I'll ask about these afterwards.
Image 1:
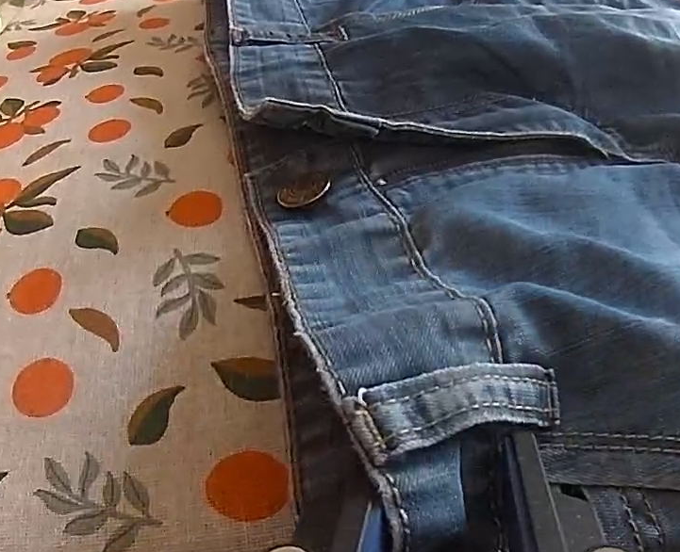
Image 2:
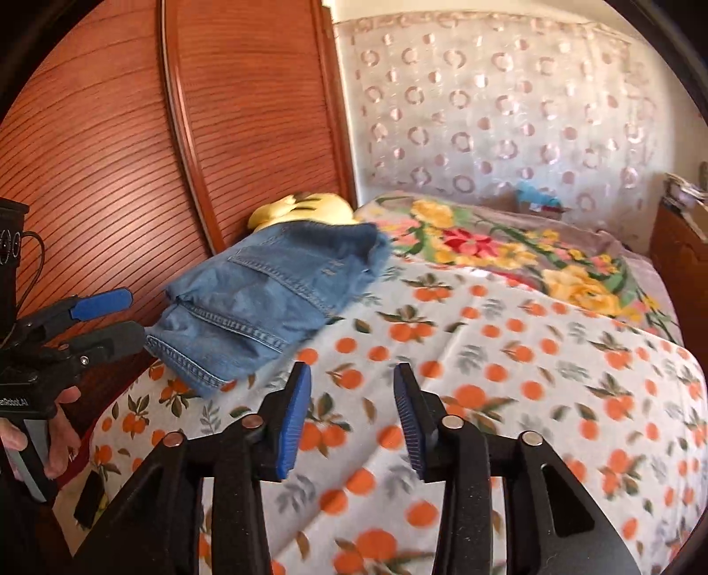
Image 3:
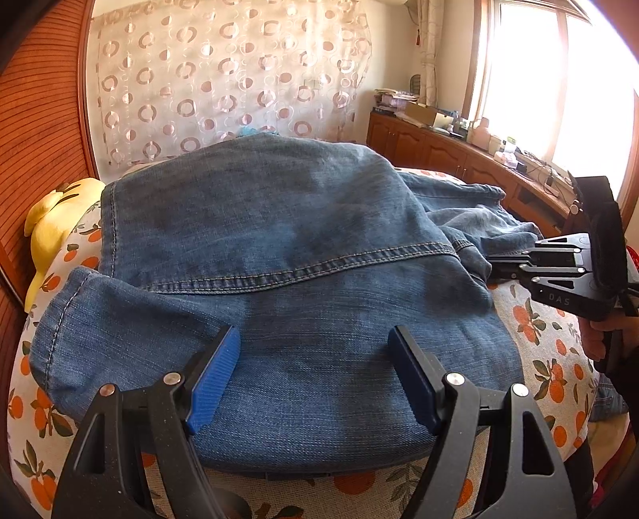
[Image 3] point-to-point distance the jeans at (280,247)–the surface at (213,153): 103 millimetres
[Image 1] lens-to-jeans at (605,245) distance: 156 millimetres
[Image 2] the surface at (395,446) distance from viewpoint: 256 millimetres
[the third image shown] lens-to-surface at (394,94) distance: 1556 millimetres
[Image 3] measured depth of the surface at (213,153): 172 millimetres
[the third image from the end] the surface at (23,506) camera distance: 123 millimetres
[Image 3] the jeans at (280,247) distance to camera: 150 millimetres
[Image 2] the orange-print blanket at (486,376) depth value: 297 millimetres
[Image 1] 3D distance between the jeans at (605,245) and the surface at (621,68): 132 millimetres
